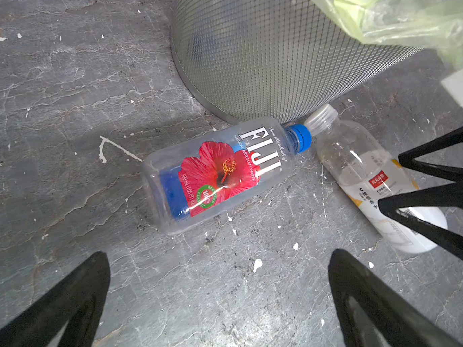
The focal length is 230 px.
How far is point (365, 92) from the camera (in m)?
0.39
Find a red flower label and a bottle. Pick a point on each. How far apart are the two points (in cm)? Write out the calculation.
Red flower label: pixel (215, 177), depth ≈ 17.2 cm
Bottle: pixel (369, 174), depth ≈ 26.5 cm
Offset in the image plane ≈ 18.0 cm
Depth offset = 26.5 − 17.2 = 9.3 cm
Distance = √(offset in the image plane² + depth offset²) = √(18.0² + 9.3²) = 20.3 cm
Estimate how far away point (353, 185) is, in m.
0.28
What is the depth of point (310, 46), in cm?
16.0
